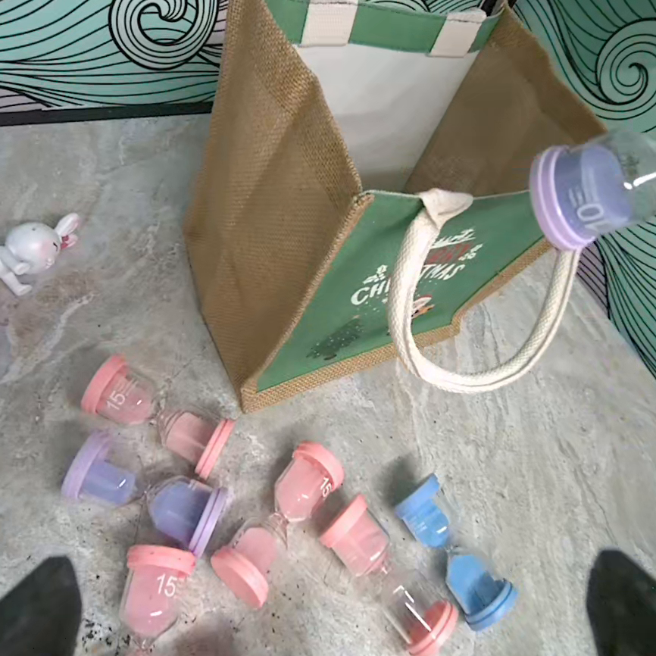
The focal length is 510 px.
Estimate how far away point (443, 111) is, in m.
0.481
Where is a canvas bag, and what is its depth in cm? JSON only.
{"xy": [445, 92], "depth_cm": 45.6}
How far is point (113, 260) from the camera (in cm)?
45.4
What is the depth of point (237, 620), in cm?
34.4
